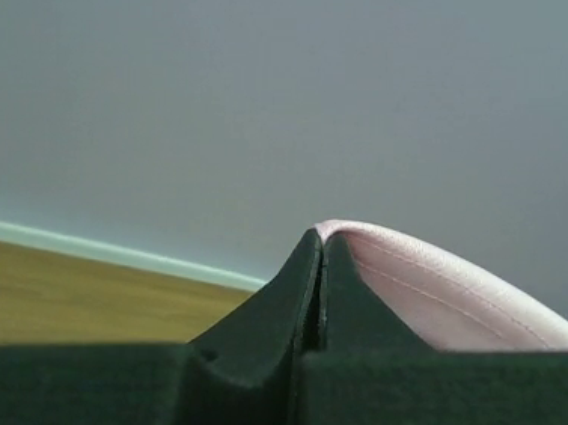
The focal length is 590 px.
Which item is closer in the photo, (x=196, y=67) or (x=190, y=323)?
(x=196, y=67)

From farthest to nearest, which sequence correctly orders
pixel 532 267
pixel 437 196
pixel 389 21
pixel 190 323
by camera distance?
1. pixel 532 267
2. pixel 437 196
3. pixel 190 323
4. pixel 389 21

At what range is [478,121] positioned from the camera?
0.76 meters

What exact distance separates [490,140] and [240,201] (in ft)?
1.15

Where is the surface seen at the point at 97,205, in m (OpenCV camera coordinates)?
(-0.236, -0.010, 0.782)

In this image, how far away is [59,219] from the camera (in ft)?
2.59

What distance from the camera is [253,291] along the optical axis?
2.859 feet

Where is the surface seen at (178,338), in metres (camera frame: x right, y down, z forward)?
(-0.127, 0.153, 0.755)

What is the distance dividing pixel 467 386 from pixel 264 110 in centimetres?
70.0

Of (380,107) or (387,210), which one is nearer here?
(380,107)

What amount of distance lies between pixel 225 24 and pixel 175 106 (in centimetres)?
11.7

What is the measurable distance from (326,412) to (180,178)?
75.0cm

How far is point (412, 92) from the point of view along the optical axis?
2.367 feet

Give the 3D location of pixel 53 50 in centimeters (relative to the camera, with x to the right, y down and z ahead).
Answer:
(-24.5, -17.4, 64.6)

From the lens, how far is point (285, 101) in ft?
2.34

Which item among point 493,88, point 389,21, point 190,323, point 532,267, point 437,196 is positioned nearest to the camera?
point 389,21

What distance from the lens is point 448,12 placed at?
0.66 metres

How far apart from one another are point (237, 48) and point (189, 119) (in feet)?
0.35

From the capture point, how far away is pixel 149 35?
64.5 cm

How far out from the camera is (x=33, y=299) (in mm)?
714

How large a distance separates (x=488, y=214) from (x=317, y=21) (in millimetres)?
413

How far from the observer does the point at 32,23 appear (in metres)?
0.62

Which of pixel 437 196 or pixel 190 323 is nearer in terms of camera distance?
pixel 190 323
